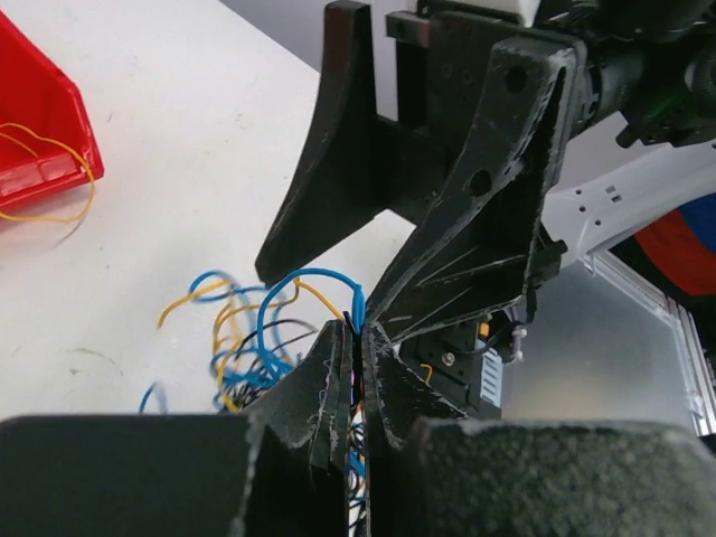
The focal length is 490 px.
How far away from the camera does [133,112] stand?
465 mm

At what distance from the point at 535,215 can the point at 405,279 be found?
0.172 ft

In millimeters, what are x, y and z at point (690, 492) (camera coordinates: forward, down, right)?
(29, 14, 21)

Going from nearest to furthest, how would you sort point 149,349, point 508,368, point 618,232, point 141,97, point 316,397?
point 316,397 < point 149,349 < point 618,232 < point 141,97 < point 508,368

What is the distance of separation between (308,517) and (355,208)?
7.60 inches

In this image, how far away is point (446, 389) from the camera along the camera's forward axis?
486 mm

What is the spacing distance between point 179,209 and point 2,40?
6.70 inches

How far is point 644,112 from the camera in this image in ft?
0.768

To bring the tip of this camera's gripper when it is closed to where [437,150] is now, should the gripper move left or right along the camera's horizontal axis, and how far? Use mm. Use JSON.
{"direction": "right", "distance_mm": 34}

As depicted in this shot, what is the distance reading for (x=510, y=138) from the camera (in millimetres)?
152

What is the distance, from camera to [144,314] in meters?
0.370

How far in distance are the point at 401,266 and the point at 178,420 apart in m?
0.143

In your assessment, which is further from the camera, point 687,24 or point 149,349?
point 149,349

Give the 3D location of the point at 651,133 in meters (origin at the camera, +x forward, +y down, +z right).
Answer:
(0.239, -0.067, 0.147)

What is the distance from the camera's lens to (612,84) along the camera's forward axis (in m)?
0.211

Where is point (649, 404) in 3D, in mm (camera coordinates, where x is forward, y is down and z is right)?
(669, 191, 409)

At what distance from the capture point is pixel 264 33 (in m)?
0.672

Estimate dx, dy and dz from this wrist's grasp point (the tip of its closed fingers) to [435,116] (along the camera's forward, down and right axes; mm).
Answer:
(49, -82, 31)

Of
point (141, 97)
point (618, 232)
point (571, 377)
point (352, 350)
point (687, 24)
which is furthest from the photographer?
point (571, 377)

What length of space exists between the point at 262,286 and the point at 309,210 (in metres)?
0.231

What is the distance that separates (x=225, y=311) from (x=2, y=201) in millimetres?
172

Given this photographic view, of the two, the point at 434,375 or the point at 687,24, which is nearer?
the point at 687,24

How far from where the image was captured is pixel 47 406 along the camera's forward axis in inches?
12.11

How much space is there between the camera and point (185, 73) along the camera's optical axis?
0.530 meters

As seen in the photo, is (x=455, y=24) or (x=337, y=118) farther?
(x=337, y=118)

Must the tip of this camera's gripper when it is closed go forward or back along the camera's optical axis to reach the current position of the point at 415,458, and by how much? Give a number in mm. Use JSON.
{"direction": "back", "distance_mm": 115}

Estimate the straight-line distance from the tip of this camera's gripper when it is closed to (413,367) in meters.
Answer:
0.343
